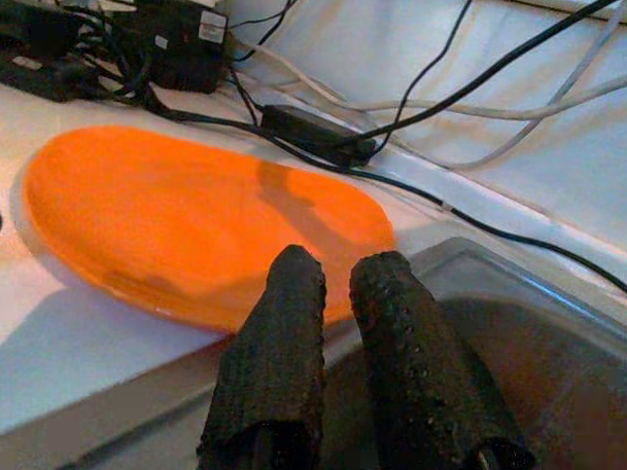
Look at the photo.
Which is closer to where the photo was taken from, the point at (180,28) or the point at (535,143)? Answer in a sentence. The point at (535,143) is in front.
